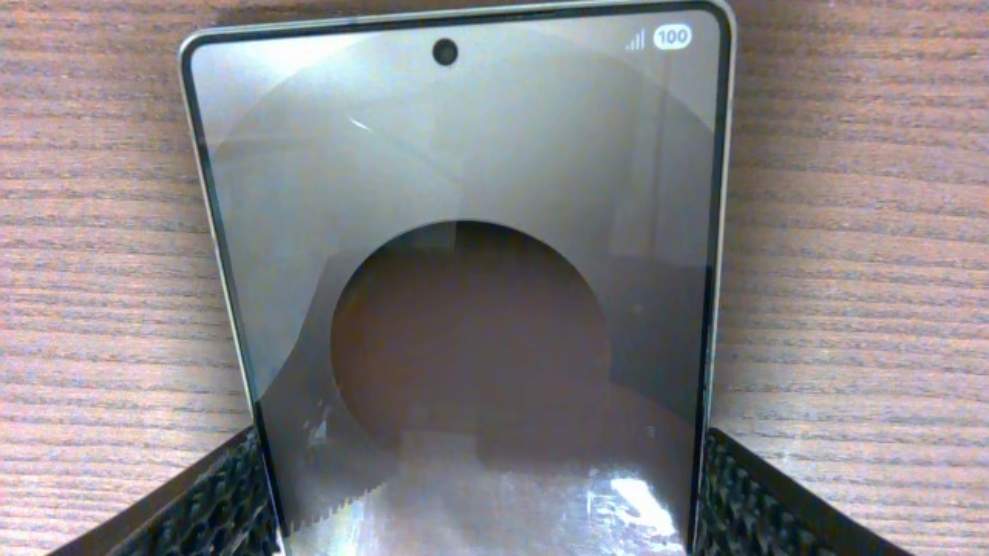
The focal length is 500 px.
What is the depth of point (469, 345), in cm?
8.1
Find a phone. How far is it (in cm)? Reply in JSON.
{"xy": [465, 156], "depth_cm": 7.2}
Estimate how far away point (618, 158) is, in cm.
7.2
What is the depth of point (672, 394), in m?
0.082
